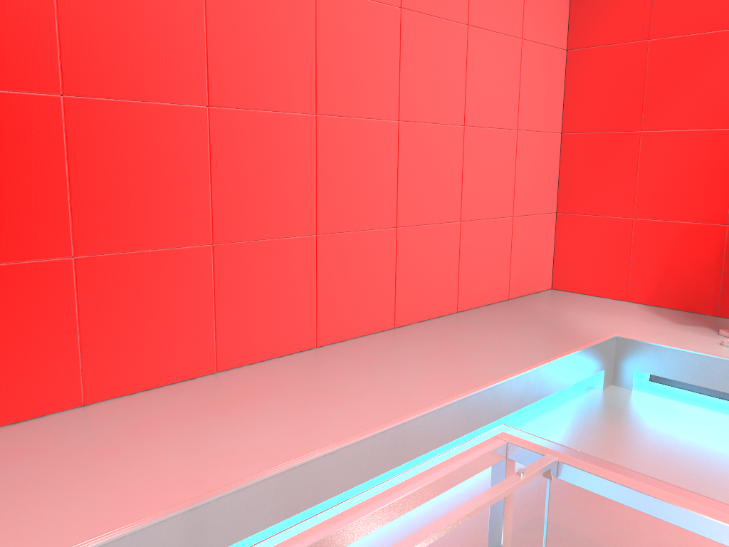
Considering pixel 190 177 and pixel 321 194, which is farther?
pixel 321 194

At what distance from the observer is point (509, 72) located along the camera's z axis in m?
3.51

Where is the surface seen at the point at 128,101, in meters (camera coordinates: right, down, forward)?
(-0.77, -0.56, 2.07)

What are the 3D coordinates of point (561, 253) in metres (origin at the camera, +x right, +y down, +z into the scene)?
(1.27, -0.13, 4.07)

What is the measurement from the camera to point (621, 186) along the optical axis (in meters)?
3.74

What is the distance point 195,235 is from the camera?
230 cm

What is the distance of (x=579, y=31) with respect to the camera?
382cm

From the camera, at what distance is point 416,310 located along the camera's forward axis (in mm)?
3225

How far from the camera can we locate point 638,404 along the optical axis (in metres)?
2.84

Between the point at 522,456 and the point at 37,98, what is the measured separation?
5.77 ft

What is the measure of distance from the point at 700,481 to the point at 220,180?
199cm

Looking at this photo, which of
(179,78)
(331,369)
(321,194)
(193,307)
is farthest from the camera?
(321,194)

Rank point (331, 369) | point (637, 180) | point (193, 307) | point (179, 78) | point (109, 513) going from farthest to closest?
1. point (637, 180)
2. point (331, 369)
3. point (193, 307)
4. point (179, 78)
5. point (109, 513)

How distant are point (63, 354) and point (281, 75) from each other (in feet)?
4.24

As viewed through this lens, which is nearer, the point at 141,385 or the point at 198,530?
the point at 198,530

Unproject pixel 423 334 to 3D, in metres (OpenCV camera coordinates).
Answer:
(0.28, 0.29, 3.03)

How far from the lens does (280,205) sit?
254cm

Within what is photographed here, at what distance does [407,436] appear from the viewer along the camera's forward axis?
6.67 feet

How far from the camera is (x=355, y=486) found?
6.22 ft

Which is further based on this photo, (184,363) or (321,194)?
(321,194)

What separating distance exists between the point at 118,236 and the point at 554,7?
2925 millimetres

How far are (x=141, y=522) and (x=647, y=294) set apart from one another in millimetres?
3167

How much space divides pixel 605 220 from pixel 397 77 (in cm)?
170
